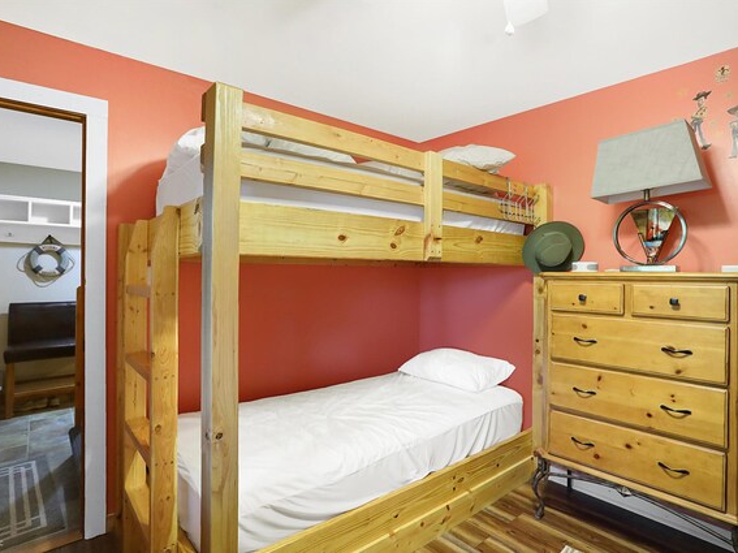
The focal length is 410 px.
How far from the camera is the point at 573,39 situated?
1.87 metres

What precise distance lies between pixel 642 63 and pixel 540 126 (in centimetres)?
62

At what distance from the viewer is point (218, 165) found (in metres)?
1.23

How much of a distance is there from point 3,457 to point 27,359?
108 centimetres

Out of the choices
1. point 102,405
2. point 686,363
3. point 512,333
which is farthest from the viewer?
point 512,333

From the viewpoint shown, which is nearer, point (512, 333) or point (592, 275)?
point (592, 275)

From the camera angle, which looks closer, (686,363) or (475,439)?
(686,363)

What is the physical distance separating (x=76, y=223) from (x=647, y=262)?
4.84 metres

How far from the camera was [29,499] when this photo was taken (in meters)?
2.33

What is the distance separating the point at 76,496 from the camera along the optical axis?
2.35m

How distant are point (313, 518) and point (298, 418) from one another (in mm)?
580

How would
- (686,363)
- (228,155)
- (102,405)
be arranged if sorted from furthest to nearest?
(102,405) → (686,363) → (228,155)

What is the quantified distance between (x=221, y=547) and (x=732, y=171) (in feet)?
8.54

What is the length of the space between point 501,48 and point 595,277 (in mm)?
1179

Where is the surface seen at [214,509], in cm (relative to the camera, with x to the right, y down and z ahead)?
(-46, 69, 124)

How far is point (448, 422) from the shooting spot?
81.4 inches

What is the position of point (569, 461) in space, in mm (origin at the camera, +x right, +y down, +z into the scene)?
(981, 903, 1992)

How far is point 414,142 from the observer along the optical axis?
3.39 meters

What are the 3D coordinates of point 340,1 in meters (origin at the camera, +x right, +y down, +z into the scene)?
(-0.11, -1.11, 1.66)

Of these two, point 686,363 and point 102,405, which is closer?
point 686,363

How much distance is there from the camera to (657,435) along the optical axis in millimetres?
1718

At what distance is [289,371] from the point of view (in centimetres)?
268

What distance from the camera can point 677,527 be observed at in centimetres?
200
